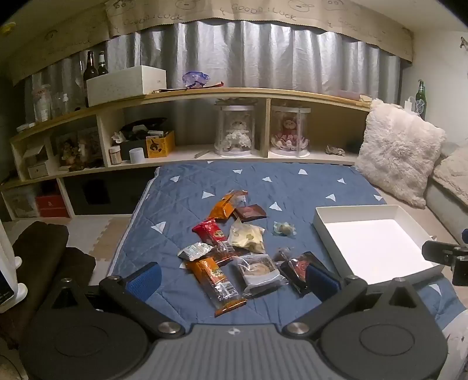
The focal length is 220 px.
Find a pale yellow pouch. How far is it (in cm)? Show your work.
Location: (247, 235)
Opposite edges: (229, 230), (263, 240)
Apparent size = √((263 − 229)² + (240 − 230)²) = 35 px
True size ≈ 7.8 cm
Depth = focal length × true size ÷ apparent size = 220 × 7.8 ÷ 35 = 49.0 cm
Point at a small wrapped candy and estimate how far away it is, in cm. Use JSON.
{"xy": [284, 229], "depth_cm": 52.6}
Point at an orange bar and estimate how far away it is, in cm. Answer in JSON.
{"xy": [216, 281], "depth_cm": 37.1}
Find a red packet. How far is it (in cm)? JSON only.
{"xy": [209, 231], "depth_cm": 48.4}
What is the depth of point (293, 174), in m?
0.78
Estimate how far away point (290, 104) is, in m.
0.80
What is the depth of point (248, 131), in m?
0.86
